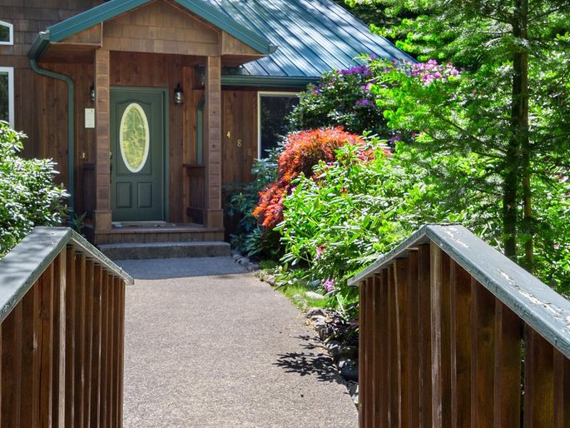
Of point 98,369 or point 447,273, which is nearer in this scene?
point 447,273

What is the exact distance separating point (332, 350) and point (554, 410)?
5.03 meters

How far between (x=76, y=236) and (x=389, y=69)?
2.38 metres

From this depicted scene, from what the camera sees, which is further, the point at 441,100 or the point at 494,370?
the point at 441,100

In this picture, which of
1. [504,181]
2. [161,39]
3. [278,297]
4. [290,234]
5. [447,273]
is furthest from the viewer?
[161,39]

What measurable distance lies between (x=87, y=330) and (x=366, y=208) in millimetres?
3627

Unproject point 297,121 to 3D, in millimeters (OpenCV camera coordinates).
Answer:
(182, -1403, 12952)

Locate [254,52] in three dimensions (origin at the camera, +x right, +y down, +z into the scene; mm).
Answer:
(-442, -2300, 12128)

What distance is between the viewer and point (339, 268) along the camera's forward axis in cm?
618

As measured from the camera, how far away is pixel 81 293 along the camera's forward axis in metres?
3.01

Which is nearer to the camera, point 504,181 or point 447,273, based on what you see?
point 447,273

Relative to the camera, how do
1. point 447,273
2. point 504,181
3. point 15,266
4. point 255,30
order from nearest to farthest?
point 15,266 → point 447,273 → point 504,181 → point 255,30

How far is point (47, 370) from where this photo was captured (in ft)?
8.14

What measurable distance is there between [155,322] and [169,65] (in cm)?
685

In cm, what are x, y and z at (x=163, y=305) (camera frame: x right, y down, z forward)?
(-124, 93, 865)

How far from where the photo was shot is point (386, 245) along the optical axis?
5.35 metres

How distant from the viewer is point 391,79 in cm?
455

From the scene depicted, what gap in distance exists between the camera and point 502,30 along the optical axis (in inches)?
168

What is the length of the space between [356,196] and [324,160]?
309 centimetres

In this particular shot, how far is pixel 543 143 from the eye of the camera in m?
4.36

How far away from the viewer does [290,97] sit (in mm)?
14165

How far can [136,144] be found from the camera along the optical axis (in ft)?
45.1

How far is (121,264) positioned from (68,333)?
832 cm
